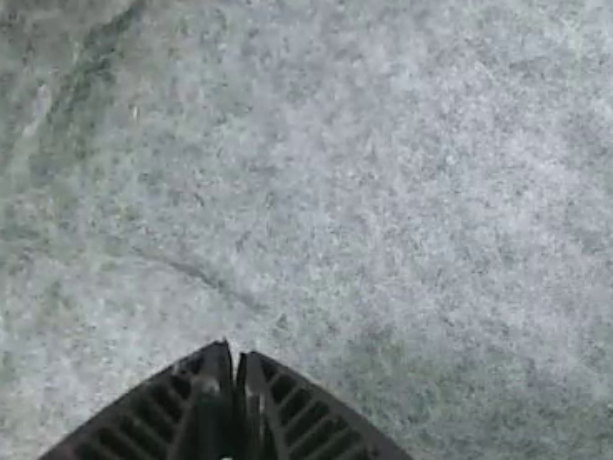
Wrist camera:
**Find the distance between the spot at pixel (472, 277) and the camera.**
16.6 cm

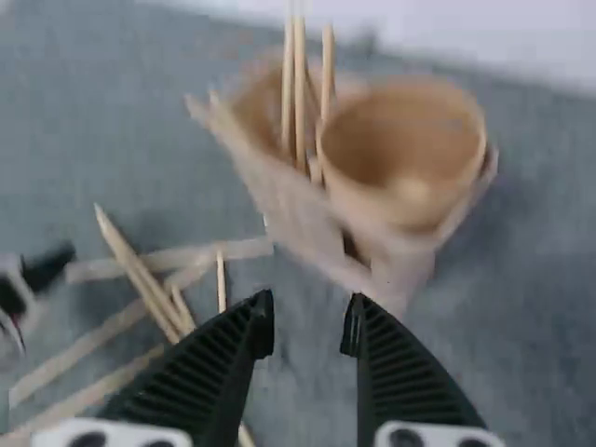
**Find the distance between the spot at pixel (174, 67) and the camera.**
46.3 cm

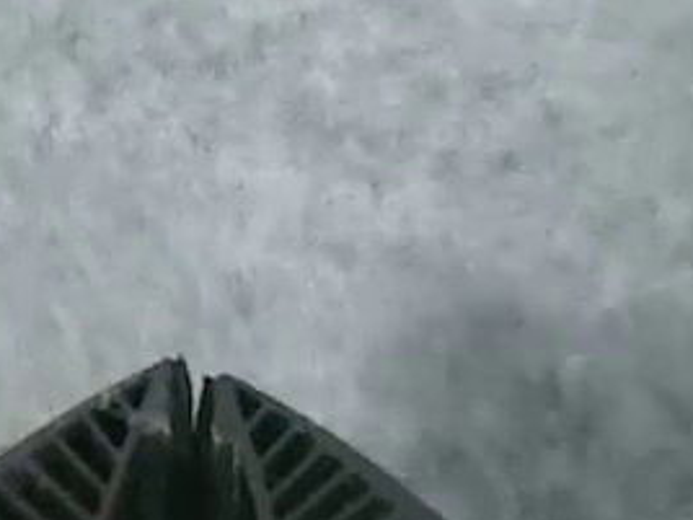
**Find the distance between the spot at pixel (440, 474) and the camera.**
18.2 cm

